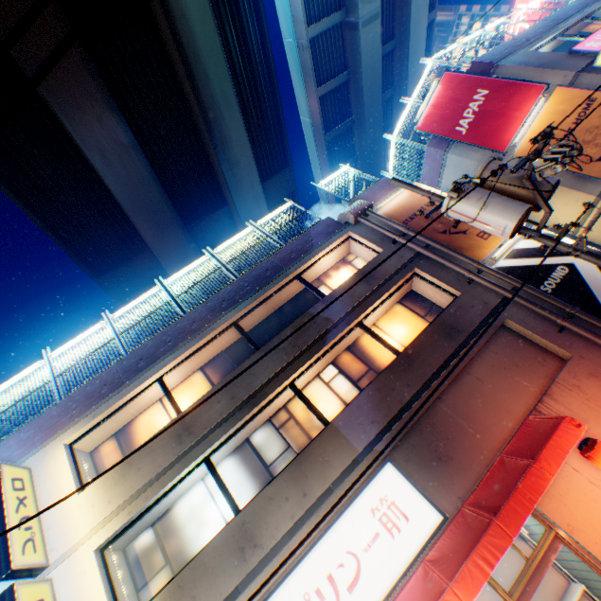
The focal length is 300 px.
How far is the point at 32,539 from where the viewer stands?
21.7 feet

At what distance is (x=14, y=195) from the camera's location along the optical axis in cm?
1574

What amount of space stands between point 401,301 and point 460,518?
6.39 metres

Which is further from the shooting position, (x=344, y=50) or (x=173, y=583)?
(x=344, y=50)

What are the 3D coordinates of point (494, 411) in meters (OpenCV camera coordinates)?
(4.73, 2.70, 7.39)

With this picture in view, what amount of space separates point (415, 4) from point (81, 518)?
33.7 m

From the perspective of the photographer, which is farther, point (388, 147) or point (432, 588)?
point (388, 147)

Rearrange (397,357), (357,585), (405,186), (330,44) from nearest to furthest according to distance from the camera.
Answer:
1. (357,585)
2. (397,357)
3. (405,186)
4. (330,44)

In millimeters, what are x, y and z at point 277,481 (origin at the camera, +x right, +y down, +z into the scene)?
(-519, 4132, 6922)

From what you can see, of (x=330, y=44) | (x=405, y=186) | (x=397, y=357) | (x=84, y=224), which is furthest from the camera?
(x=330, y=44)

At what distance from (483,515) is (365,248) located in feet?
28.1

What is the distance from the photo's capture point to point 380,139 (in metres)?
27.9

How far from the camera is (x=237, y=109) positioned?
19.2 metres

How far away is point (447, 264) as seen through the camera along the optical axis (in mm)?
9678

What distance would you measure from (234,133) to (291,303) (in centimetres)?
1450

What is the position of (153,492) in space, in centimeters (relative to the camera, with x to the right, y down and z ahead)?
(-347, 455, 717)

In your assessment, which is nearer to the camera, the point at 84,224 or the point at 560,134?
the point at 560,134

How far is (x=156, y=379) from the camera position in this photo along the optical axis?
9.28 meters

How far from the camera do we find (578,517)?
5783mm

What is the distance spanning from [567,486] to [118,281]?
80.7 ft

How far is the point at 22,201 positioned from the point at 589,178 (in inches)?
1018

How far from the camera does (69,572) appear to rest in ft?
21.2

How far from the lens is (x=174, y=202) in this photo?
69.7 ft
